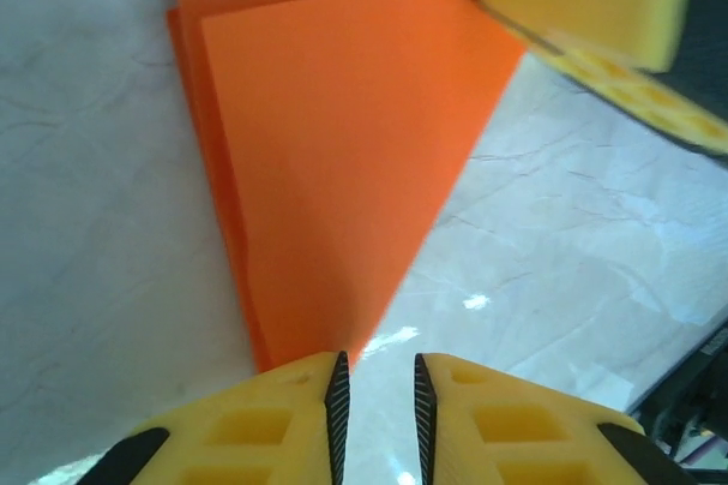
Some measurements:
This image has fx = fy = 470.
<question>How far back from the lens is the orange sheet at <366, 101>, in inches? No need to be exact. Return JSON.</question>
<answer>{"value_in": 4}</answer>
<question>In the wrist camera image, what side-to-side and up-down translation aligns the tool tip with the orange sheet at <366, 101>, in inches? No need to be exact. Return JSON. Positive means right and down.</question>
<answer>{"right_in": 0, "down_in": -2}</answer>
